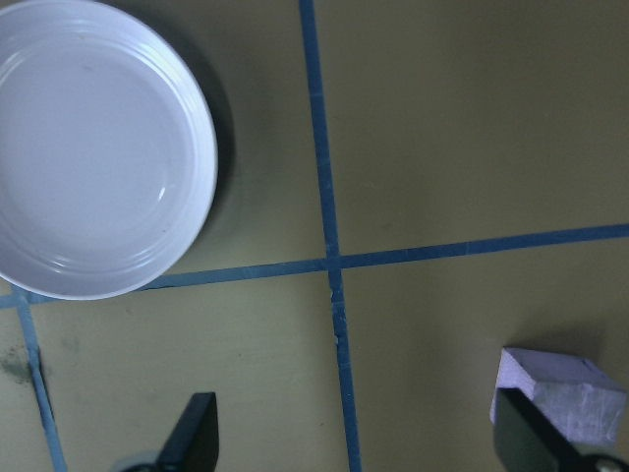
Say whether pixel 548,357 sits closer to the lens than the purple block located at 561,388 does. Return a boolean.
False

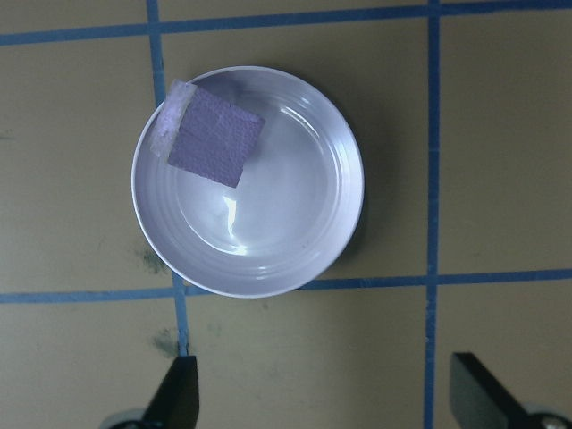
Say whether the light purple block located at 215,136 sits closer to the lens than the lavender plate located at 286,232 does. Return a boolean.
True

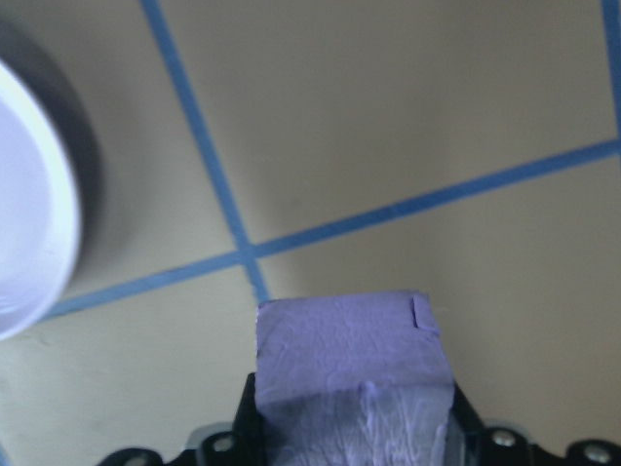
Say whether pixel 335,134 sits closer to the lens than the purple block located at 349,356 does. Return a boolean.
False

